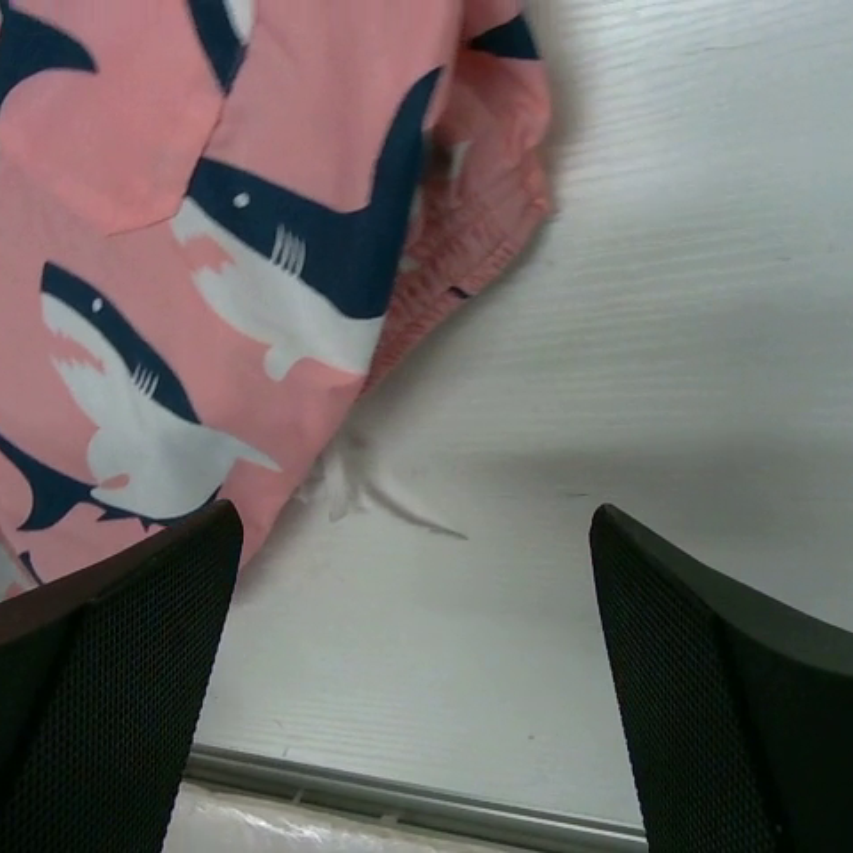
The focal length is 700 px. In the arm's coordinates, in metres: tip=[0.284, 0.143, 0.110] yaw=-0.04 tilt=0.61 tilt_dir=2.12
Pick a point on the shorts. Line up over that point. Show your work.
Shorts: pixel (141, 269)
Where the gripper would land: (531, 382)
Gap right in the image ≈ -0.109 m
Gap up in the image ≈ 0.040 m
Image right, in the arm's axes = (cos(yaw), sin(yaw)) = (cos(-0.04), sin(-0.04)) = (0.999, -0.040)
Image up, in the arm's axes = (-sin(yaw), cos(yaw)) = (0.040, 0.999)
Move = gap right * image right + gap up * image up = -0.109 * (0.999, -0.040) + 0.040 * (0.040, 0.999) = (-0.107, 0.044) m
Target = tip + move = (0.284, 0.143) + (-0.107, 0.044) = (0.177, 0.187) m
Distance to move = sqrt((-0.107)^2 + 0.044^2) = 0.116 m
Already lined up (within 0.02 m)? 0.116 >= 0.02, so no
